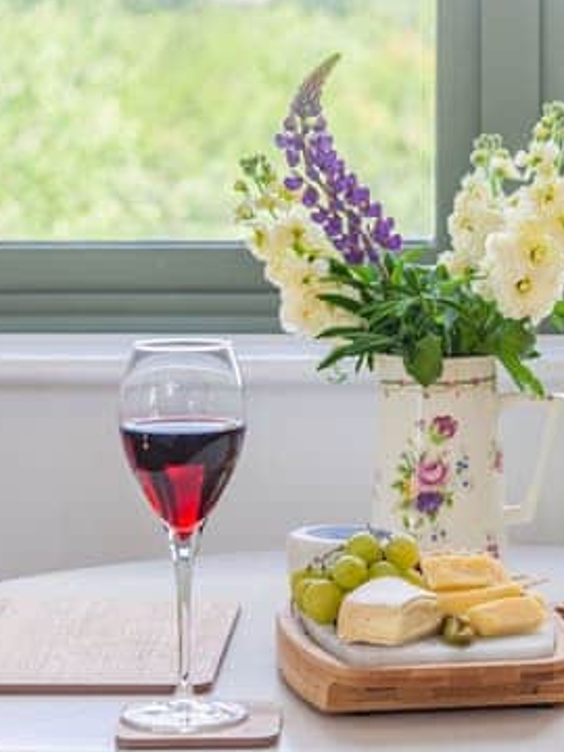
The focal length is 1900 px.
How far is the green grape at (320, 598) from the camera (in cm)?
122.6
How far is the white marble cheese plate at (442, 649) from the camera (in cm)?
118.8
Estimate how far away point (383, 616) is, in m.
1.185
